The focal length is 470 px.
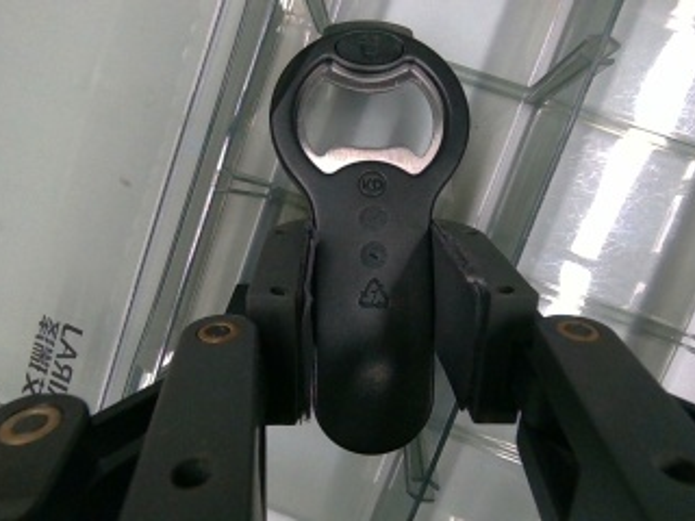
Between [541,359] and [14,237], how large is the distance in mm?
157

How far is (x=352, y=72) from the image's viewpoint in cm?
9.8

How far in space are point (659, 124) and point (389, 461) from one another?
12.2 centimetres

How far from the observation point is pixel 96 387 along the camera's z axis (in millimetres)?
150

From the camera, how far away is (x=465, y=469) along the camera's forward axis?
0.141 m

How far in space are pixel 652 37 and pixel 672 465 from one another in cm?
12.0

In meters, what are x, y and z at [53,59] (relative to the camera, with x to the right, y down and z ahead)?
(-0.089, -0.061, 0.140)

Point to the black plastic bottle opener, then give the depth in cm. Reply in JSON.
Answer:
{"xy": [374, 233], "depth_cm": 9.3}

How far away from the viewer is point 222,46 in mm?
135

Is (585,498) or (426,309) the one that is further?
(426,309)

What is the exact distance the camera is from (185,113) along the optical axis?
13.8cm

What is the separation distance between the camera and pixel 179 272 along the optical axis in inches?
5.62

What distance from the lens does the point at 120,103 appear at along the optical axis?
0.457 feet

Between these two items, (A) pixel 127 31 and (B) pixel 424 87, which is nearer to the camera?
(B) pixel 424 87

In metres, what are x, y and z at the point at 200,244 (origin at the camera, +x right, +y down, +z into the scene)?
(-0.044, -0.005, 0.141)

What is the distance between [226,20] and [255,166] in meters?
0.042

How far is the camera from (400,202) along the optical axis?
0.094 meters

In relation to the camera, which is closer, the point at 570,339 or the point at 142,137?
the point at 570,339
